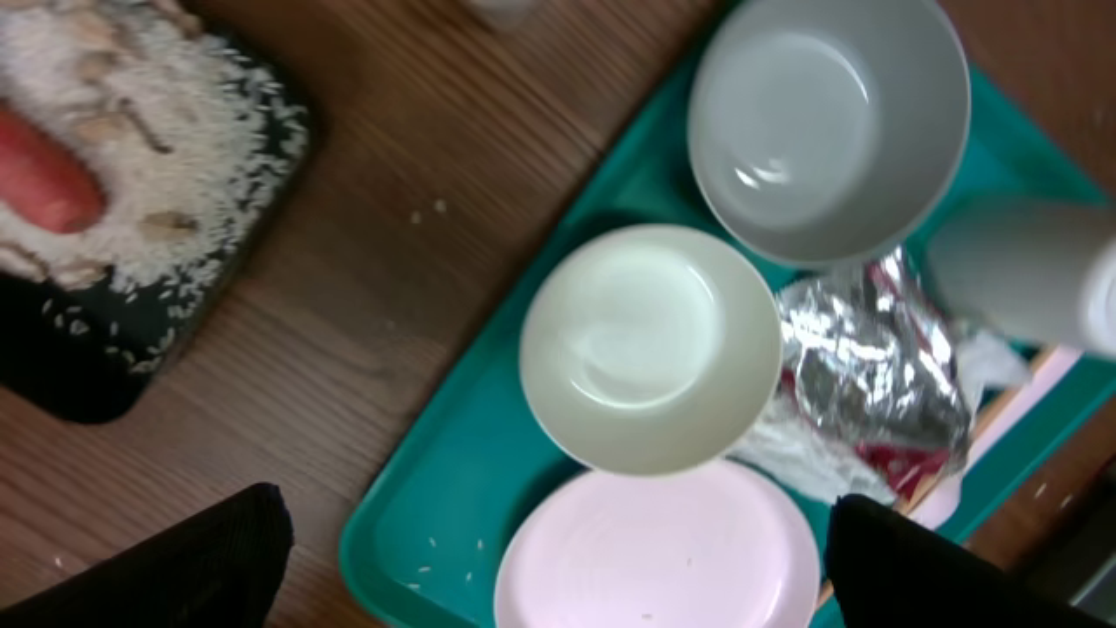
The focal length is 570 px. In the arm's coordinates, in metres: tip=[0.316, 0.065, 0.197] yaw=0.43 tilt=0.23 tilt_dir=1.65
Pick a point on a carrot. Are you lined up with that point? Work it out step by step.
Carrot: at (47, 185)
Where the gripper would land: (528, 309)
Error right in the image ≈ -0.203 m
Error up in the image ≈ 0.050 m
Image right, in the arm's axes = (cos(yaw), sin(yaw)) = (cos(0.43), sin(0.43)) = (0.909, 0.417)
Image up, in the arm's axes = (-sin(yaw), cos(yaw)) = (-0.417, 0.909)
Move = error right * image right + error up * image up = -0.203 * (0.909, 0.417) + 0.050 * (-0.417, 0.909) = (-0.205, -0.039) m
New position = tip + move = (0.316, 0.065) + (-0.205, -0.039) = (0.111, 0.026) m
Length of the move = sqrt((-0.205)^2 + (-0.039)^2) = 0.209 m
Lined up (within 0.02 m)? 0.209 >= 0.02, so no
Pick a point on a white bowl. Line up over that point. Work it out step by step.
White bowl: at (653, 342)
Where the gripper would land: (528, 309)
Error right in the image ≈ 0.066 m
Error up in the image ≈ -0.028 m
Image right, in the arm's axes = (cos(yaw), sin(yaw)) = (cos(0.43), sin(0.43)) = (0.909, 0.417)
Image up, in the arm's axes = (-sin(yaw), cos(yaw)) = (-0.417, 0.909)
Move = error right * image right + error up * image up = 0.066 * (0.909, 0.417) + (-0.028) * (-0.417, 0.909) = (0.072, 0.002) m
New position = tip + move = (0.316, 0.065) + (0.072, 0.002) = (0.388, 0.067) m
Length of the move = sqrt(0.072^2 + 0.002^2) = 0.072 m
Lined up already (within 0.02 m)? 0.072 >= 0.02, so no
